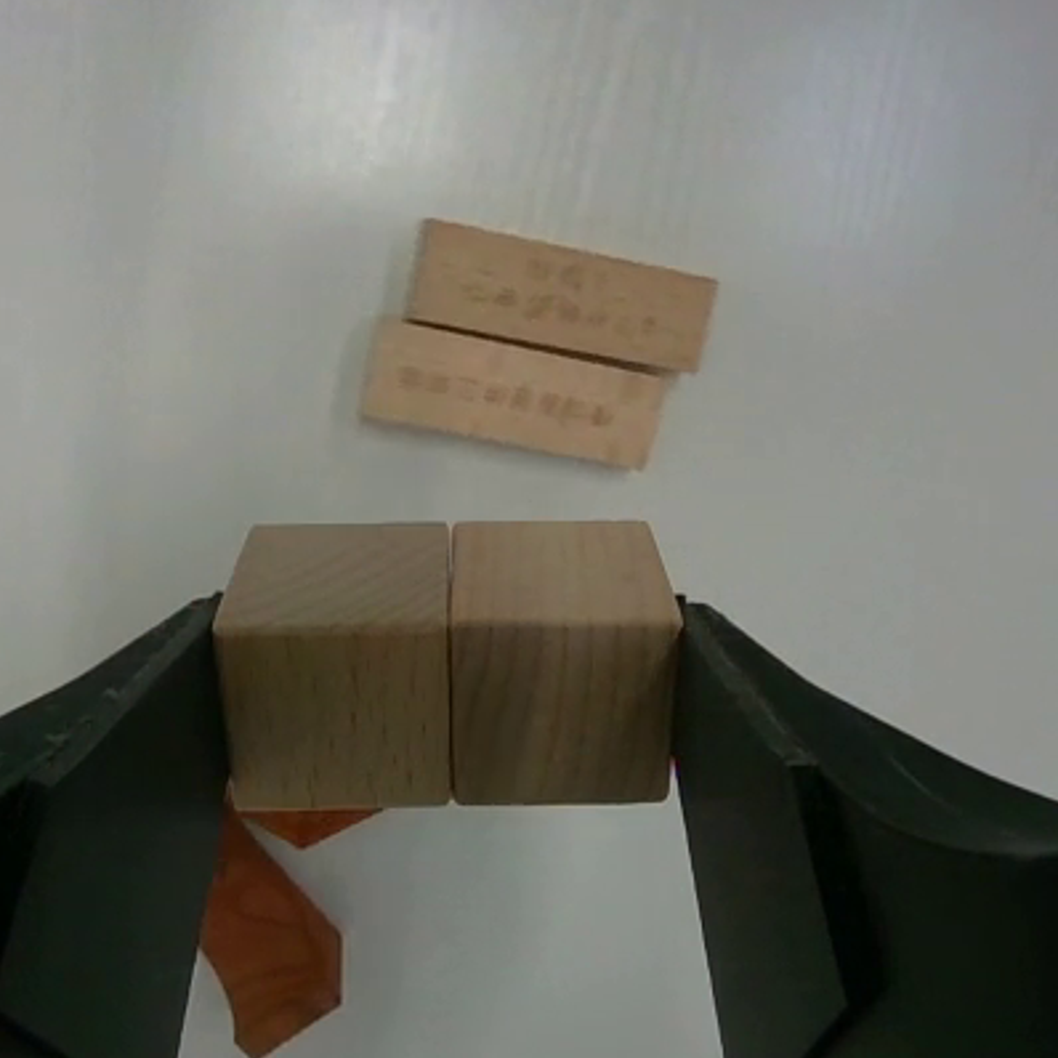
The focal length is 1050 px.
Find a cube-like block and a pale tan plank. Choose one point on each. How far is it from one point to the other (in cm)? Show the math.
Cube-like block: pixel (570, 620), depth ≈ 13.0 cm
Pale tan plank: pixel (493, 285), depth ≈ 25.5 cm
Gap across the image ≈ 6.8 cm
Depth gap = 25.5 − 13.0 = 12.5 cm
Total distance = √(gap across the image² + depth gap²) = √(6.8² + 12.5²) = 14.2 cm
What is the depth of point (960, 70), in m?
0.27
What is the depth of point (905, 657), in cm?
30.7
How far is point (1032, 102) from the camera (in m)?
0.27
